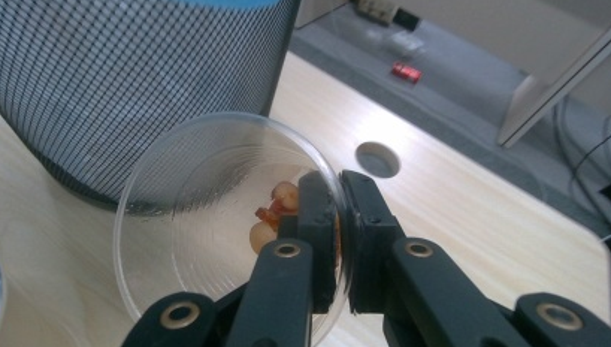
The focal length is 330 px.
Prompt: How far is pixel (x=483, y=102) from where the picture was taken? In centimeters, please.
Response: about 166.6 centimeters

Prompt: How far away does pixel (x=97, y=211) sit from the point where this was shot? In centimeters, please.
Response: about 24.4 centimeters

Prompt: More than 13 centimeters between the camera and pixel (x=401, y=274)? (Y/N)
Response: N

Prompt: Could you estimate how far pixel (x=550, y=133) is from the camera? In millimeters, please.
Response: about 1627 millimeters

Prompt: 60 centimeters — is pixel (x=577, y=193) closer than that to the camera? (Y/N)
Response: N

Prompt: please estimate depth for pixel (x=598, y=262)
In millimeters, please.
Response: about 324 millimeters

